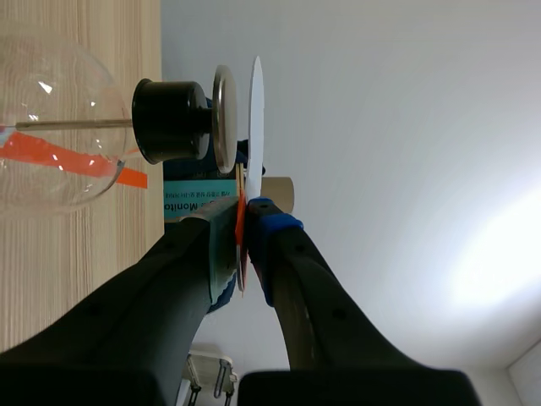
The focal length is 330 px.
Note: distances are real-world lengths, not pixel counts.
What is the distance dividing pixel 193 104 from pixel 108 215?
9.64 inches

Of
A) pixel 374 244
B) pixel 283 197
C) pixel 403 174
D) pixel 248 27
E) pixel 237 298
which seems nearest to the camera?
pixel 283 197

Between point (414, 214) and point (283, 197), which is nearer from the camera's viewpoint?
point (283, 197)

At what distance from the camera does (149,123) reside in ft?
0.458

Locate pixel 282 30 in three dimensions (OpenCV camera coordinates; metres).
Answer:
(0.018, -0.450, 0.863)

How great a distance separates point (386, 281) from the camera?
5.193 feet

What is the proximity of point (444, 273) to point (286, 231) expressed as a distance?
1667 millimetres

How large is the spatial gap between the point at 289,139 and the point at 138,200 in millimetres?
730

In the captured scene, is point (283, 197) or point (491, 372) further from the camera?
point (491, 372)

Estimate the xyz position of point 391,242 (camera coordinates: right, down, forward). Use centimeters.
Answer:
(49.1, 17.4, 140.0)

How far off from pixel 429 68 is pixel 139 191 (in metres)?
0.872

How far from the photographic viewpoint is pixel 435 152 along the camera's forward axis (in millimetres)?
1104

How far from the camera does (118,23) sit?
1.221 ft

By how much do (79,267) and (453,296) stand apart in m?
1.788

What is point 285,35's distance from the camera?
87.2 centimetres

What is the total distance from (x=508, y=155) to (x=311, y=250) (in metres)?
1.286

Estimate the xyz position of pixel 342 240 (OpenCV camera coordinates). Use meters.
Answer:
(0.283, 0.167, 1.399)

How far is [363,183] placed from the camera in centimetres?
119.5

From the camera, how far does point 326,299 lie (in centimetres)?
7.0

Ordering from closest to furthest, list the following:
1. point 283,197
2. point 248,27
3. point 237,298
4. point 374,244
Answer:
point 283,197
point 248,27
point 374,244
point 237,298

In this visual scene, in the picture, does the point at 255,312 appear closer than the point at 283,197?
No

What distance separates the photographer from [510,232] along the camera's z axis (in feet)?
4.392

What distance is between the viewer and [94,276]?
1.005ft
